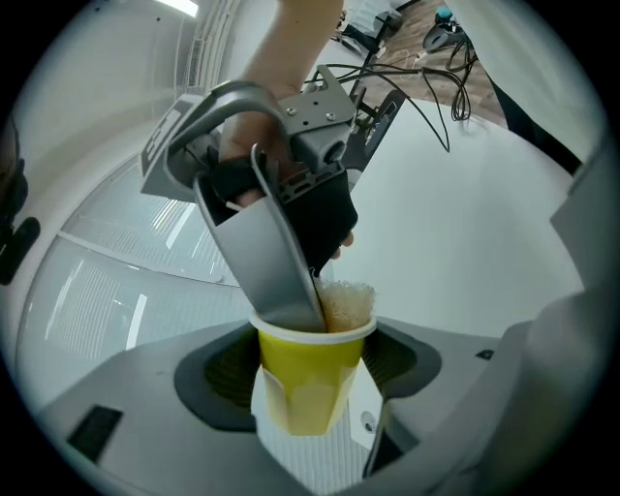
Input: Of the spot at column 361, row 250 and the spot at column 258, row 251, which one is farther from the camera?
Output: spot at column 361, row 250
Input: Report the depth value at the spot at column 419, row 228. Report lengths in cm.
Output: 25.9
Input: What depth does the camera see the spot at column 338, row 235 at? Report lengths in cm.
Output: 12.1
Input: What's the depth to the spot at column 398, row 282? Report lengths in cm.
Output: 28.2
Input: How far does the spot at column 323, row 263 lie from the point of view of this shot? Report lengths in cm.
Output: 12.1
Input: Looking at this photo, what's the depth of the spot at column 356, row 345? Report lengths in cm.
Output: 6.5
